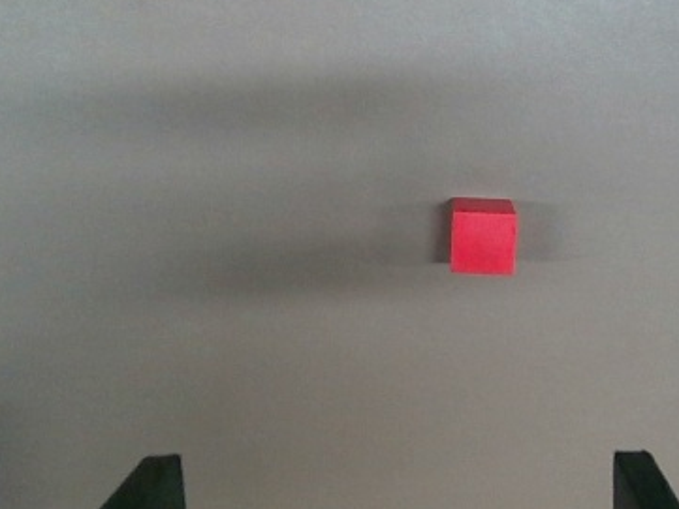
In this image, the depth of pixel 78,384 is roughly 49.1 centimeters.
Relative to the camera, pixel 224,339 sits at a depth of 46.8 centimeters.
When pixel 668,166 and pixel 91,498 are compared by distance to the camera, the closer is pixel 668,166.
